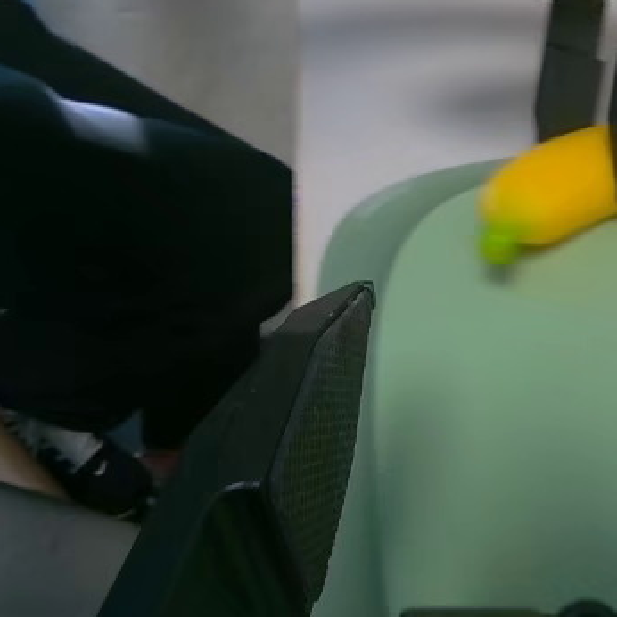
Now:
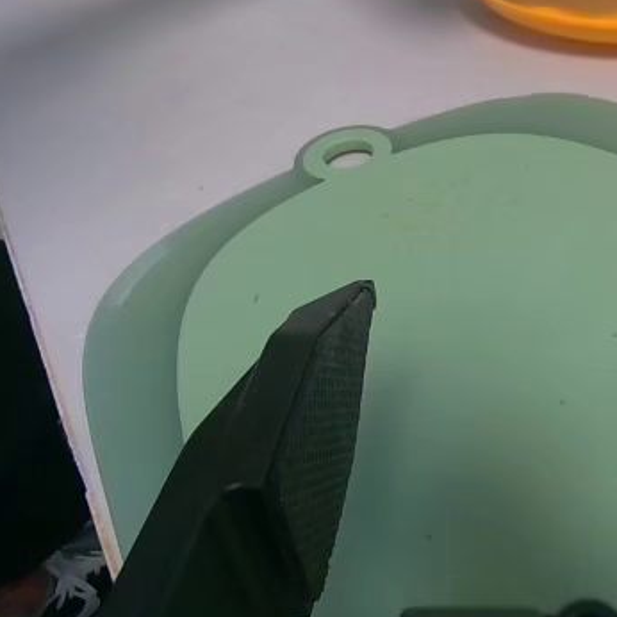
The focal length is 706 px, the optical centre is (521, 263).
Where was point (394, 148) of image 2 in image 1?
hidden
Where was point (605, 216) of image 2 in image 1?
out of view
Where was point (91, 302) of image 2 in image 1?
[341, 209]
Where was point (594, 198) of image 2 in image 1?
out of view
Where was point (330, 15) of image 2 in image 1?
hidden
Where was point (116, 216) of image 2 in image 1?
[377, 153]
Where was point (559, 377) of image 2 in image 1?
out of view
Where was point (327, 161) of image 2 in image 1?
hidden
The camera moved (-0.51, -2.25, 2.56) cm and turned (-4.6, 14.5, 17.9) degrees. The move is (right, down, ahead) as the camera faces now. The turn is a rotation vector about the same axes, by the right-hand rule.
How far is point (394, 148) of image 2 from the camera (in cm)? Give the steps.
In image 1: hidden, so can't triangulate
Depth by eye ≈ 29.9 cm
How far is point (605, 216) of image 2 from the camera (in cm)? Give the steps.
In image 1: out of view, so can't triangulate
Depth by eye ≈ 25.1 cm
